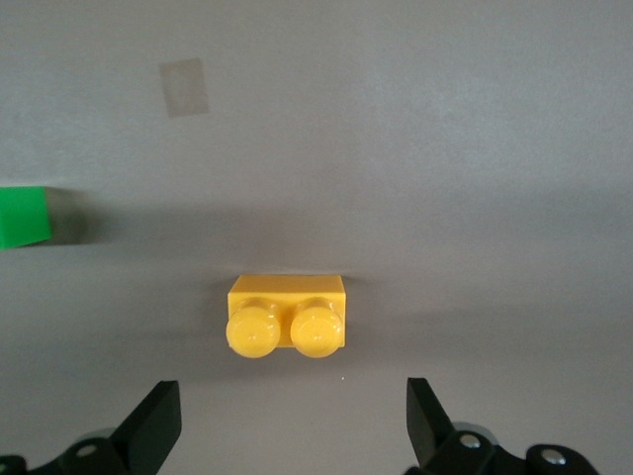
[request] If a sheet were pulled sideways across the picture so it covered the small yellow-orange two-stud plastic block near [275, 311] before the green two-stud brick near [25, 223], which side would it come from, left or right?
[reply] right
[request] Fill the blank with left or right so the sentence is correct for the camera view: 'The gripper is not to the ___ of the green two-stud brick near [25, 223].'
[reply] left
